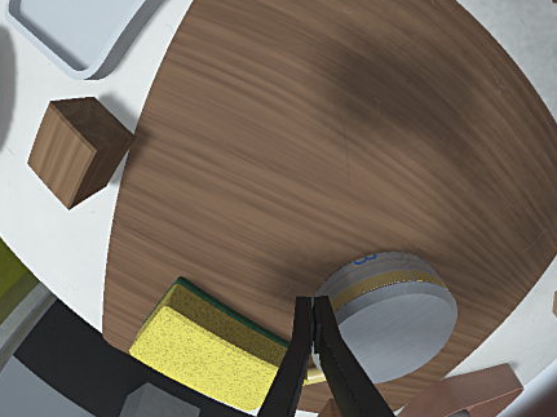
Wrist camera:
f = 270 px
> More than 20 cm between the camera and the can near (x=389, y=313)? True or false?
false
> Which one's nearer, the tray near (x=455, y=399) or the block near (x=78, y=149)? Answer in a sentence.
That would be the block.
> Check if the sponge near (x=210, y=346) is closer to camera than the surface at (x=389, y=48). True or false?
false
